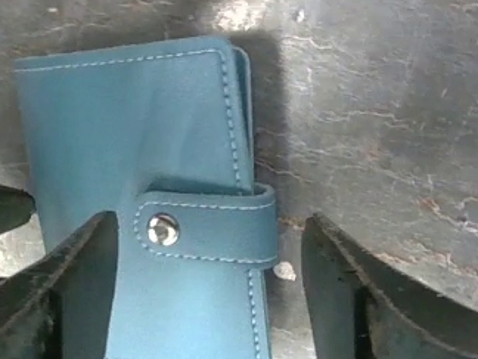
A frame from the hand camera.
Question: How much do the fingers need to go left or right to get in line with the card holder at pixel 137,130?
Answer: Left by 2.0 cm

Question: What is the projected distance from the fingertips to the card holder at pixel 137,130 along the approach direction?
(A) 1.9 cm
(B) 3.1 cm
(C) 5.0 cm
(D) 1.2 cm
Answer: B

